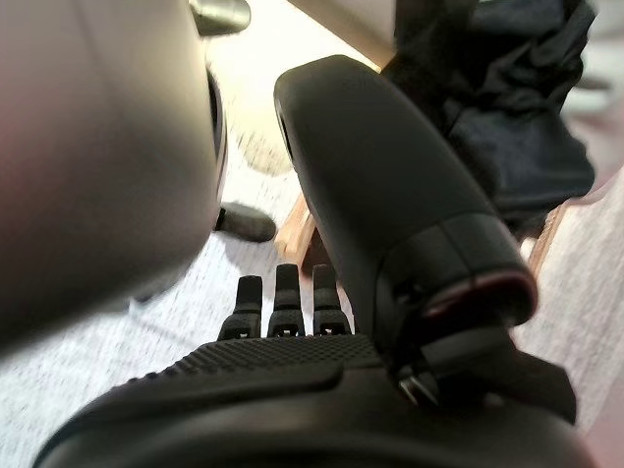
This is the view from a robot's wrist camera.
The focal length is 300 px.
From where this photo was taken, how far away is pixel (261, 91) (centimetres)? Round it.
71 cm
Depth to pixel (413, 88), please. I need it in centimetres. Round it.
49 cm
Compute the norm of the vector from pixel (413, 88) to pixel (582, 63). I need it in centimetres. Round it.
21 cm
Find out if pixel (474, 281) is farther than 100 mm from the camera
No
